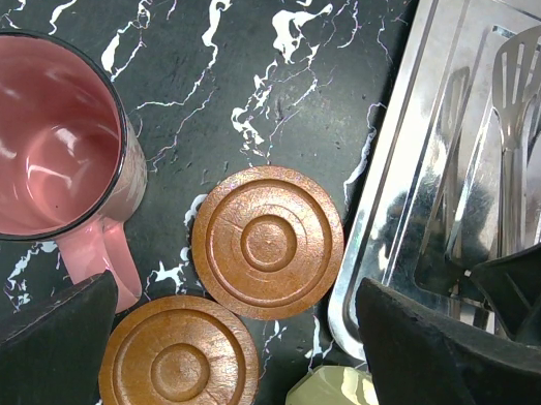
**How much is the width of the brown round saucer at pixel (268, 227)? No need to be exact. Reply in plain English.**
Probably around 0.11 metres.

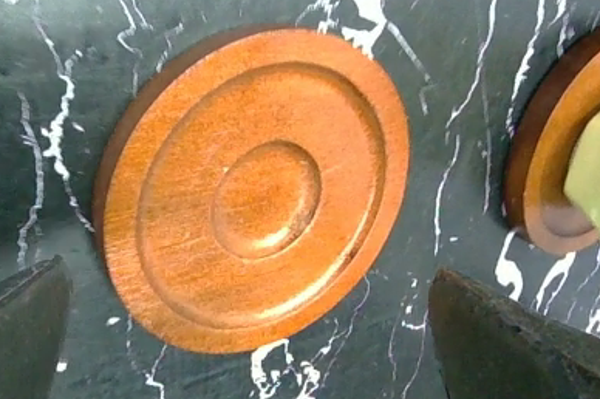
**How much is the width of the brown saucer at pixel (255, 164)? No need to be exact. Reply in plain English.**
Probably around 0.10 metres.

